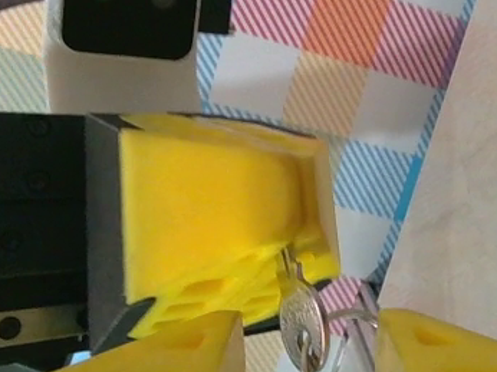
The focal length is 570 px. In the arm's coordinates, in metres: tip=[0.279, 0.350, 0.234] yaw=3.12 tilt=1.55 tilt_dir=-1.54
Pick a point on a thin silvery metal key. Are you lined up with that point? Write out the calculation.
Thin silvery metal key: pixel (303, 316)
Spot straight below the gripper: right of the picture
Offset right in the picture ≈ -0.005 m
Offset up in the picture ≈ 0.009 m
Picture right, in the arm's axes = (cos(yaw), sin(yaw)) = (cos(3.12), sin(3.12)) = (-1.000, 0.022)
Picture up, in the arm's axes = (-sin(yaw), cos(yaw)) = (-0.022, -1.000)
Move = offset right × picture right + offset up × picture up = -0.005 × (-1.000, 0.022) + 0.009 × (-0.022, -1.000) = (0.005, -0.009) m
New position = tip + move = (0.279, 0.350) + (0.005, -0.009) = (0.284, 0.341) m
Length of the move = √(0.005² + (-0.009)²) = 0.010 m
Lined up (within 0.02 m)? 0.010 < 0.02, so yes
